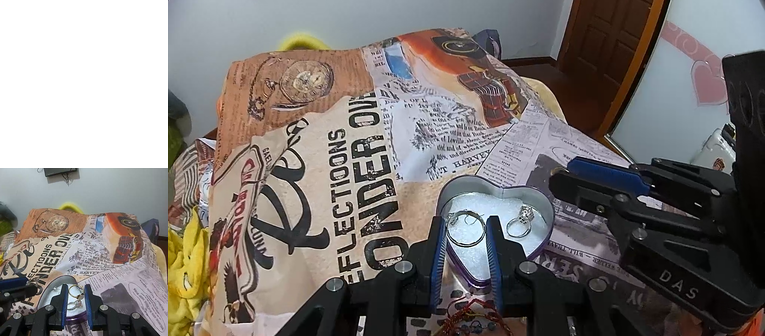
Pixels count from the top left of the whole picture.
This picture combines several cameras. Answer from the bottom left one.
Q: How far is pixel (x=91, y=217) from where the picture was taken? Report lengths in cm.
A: 72 centimetres
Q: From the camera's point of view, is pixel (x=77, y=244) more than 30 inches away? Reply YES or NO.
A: NO
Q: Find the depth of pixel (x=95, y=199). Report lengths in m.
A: 1.24 metres
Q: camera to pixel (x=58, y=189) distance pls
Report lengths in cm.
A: 118 centimetres
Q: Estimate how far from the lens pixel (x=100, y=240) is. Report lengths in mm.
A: 403 millimetres
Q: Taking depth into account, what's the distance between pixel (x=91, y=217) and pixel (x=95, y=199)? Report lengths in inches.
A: 27 inches
